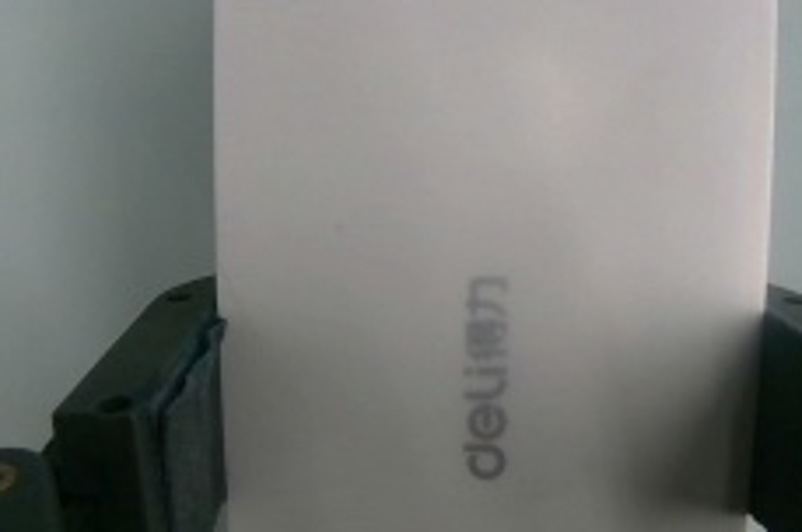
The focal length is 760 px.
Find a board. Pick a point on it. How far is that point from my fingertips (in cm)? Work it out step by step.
Where the fingertips would meet: pixel (475, 351), depth ≈ 11.2 cm
Board: pixel (495, 47), depth ≈ 8.5 cm
Ahead = object depth − fingertip depth = 8.5 − 11.2 = -2.7 cm
Right of the fingertips ≈ 0.0 cm
Down from the fingertips ≈ -3.6 cm
Total distance = √(ahead² + right² + down²) = √((-2.7)² + 0.0² + (-3.6)²) = 4.5 cm
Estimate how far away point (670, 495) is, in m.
0.090
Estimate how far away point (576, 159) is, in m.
0.086
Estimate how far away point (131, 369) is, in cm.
7.5
